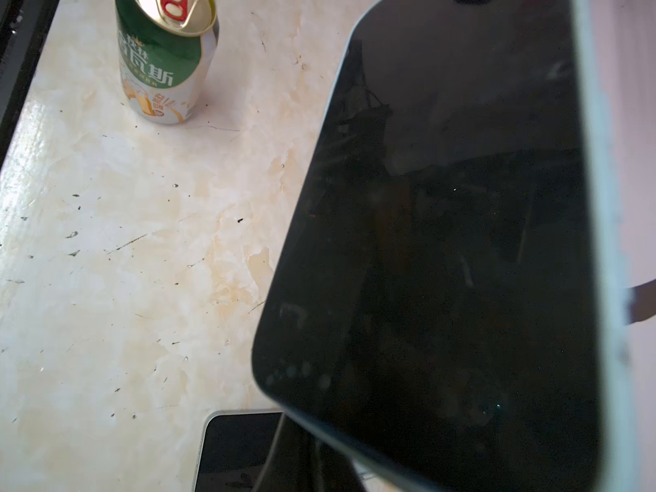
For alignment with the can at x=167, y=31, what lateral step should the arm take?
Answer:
It comes to 0.093 meters to the left.
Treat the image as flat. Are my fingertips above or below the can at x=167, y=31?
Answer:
The fingertips appear below the can at x=167, y=31 in the image.
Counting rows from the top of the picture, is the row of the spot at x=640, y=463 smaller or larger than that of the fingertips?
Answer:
The row number is larger for the spot at x=640, y=463.
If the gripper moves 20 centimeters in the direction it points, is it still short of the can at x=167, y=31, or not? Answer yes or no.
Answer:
No.
